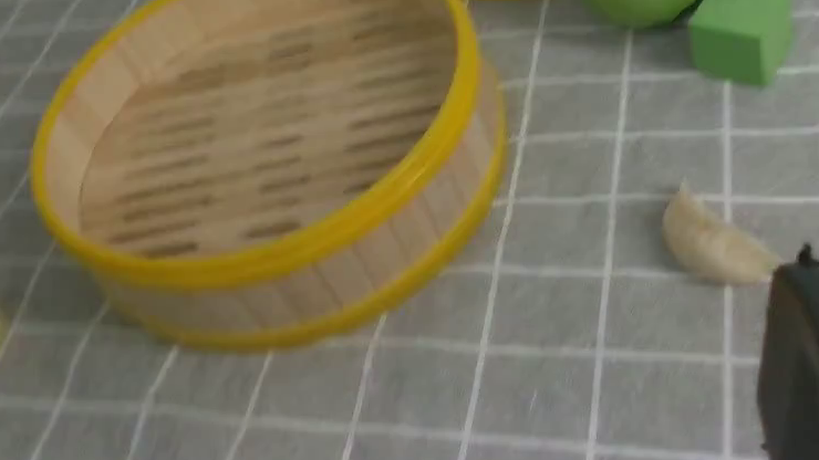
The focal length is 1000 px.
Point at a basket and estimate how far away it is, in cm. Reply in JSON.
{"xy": [268, 157], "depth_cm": 49.5}
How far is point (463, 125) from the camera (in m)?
0.43
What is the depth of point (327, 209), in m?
0.46
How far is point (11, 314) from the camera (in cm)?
51.1
